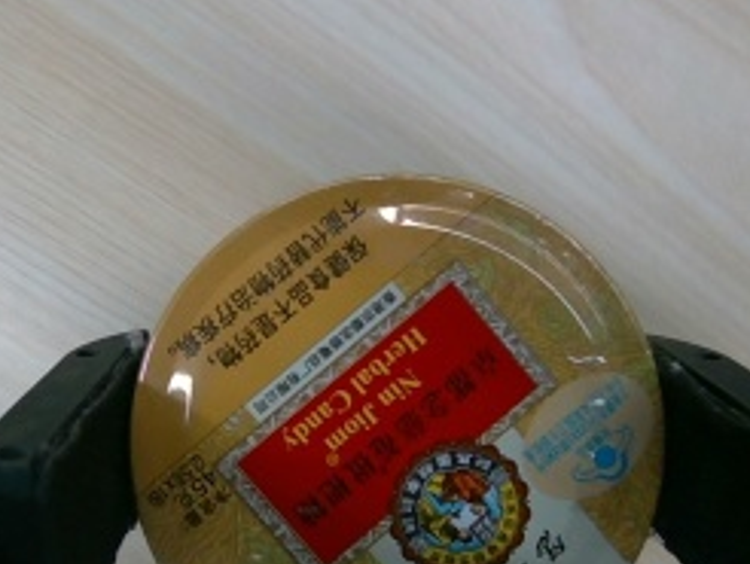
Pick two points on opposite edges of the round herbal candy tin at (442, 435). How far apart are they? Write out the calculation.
Actual span ≈ 6.1 cm
Endpoints: (135, 435), (660, 435)
Apparent span = 660 - 135 = 525 px
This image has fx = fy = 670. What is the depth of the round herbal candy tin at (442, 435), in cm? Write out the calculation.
Distance = focal length * actual span / apparent span = 670 * 6.1 / 525 = 7.8 cm
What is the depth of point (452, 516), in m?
0.076
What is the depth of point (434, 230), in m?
0.076
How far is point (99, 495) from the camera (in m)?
0.075
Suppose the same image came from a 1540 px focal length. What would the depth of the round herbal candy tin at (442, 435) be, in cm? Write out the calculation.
Distance = focal length * actual span / apparent span = 1540 * 6.1 / 525 = 17.9 cm
